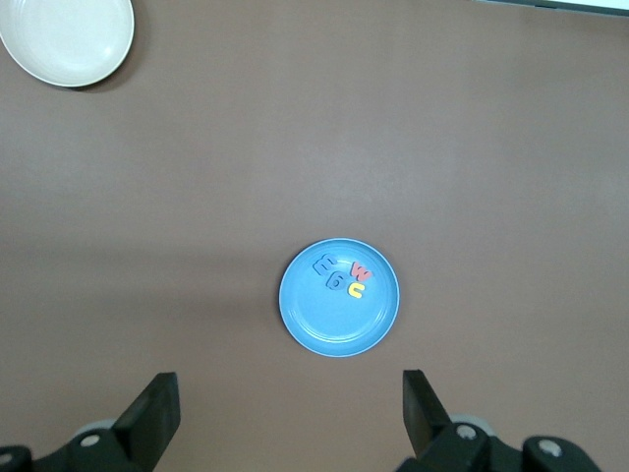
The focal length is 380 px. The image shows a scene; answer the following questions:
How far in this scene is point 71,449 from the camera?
100mm

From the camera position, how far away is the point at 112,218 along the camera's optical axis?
0.62 metres

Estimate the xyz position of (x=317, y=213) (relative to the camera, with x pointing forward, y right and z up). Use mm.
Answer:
(635, 2, 39)

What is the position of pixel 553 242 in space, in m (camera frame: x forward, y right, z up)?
(0.660, 0.415, -0.008)

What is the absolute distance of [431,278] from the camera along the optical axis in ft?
2.14

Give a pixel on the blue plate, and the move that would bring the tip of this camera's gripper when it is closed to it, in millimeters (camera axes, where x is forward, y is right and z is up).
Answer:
(339, 329), offset (480, 49, -96)

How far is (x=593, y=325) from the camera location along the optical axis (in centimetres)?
67.5

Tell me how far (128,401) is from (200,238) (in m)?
0.31

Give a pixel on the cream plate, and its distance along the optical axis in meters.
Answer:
(66, 34), 0.590 meters

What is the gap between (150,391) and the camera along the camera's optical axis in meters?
0.13

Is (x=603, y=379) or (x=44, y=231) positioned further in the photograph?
(x=603, y=379)

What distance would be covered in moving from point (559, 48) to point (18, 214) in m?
0.94

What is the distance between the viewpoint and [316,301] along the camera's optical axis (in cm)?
63.9

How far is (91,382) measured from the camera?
24.99 inches

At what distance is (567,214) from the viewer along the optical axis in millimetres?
658

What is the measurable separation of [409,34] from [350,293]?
43.9cm

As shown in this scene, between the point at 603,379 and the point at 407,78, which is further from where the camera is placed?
the point at 603,379

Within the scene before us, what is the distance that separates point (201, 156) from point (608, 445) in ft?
2.92

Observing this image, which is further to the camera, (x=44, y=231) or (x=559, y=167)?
(x=559, y=167)
